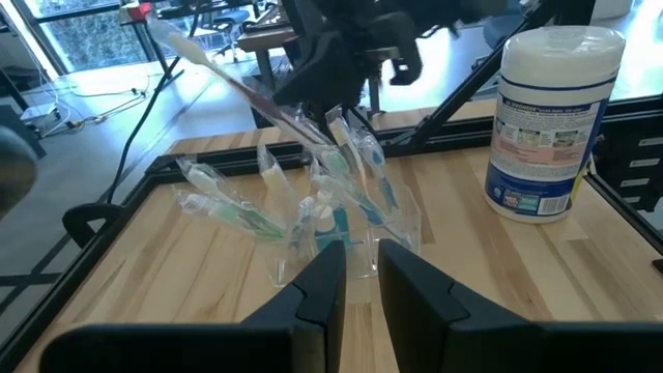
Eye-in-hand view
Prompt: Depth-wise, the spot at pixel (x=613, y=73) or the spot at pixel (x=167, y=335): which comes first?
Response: The spot at pixel (x=167, y=335)

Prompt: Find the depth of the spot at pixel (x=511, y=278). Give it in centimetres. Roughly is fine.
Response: 37 centimetres

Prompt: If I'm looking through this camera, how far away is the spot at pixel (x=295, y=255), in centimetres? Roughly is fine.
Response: 40 centimetres

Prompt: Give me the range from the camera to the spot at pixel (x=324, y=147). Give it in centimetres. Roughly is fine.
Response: 30 centimetres

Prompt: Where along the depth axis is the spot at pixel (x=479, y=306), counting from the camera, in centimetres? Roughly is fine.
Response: 6 centimetres

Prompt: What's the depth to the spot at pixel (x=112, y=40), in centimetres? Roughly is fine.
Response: 411 centimetres

